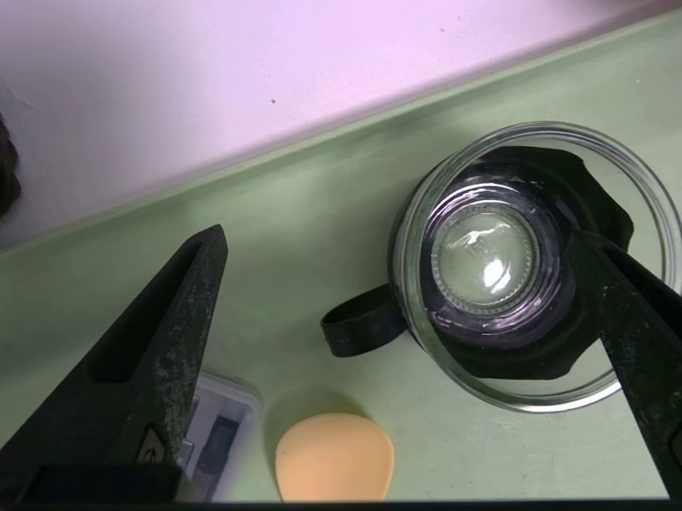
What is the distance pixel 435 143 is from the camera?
0.542 feet

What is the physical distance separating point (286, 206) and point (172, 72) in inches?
2.47

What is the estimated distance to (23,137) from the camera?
6.44 inches

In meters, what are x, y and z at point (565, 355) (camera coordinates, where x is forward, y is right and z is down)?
(0.137, 0.069, 0.031)

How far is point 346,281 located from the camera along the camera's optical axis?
16.5 centimetres

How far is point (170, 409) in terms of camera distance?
86 mm

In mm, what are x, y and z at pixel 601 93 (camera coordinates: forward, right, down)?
(167, 98, -61)

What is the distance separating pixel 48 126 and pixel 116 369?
124 mm

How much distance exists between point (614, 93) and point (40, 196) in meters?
0.211

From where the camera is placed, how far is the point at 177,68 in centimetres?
16.5

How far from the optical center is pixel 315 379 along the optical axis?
0.166m

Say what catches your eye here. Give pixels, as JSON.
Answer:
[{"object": "glass cup", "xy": [534, 265]}]

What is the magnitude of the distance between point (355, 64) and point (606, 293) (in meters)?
0.115

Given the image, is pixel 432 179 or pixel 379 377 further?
pixel 379 377

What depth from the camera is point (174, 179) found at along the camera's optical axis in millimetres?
164

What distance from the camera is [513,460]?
0.169 metres

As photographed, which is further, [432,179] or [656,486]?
[656,486]
